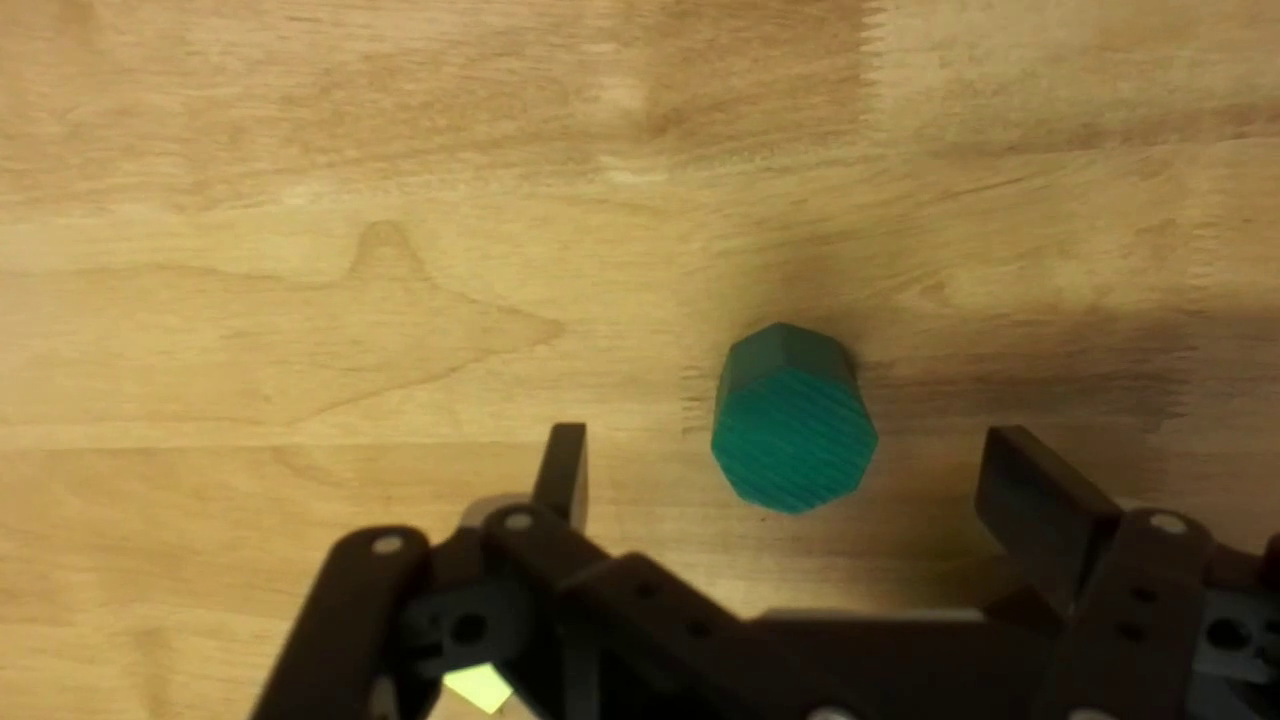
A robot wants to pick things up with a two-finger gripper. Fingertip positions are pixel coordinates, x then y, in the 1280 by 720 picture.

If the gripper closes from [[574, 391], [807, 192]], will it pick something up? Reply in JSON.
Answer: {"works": false, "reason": "misses"}

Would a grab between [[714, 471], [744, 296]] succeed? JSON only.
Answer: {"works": true}

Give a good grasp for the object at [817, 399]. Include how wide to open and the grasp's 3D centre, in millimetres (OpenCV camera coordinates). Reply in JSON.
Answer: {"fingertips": [[681, 408], [902, 385]], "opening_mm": 60, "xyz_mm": [40, 9, 202]}

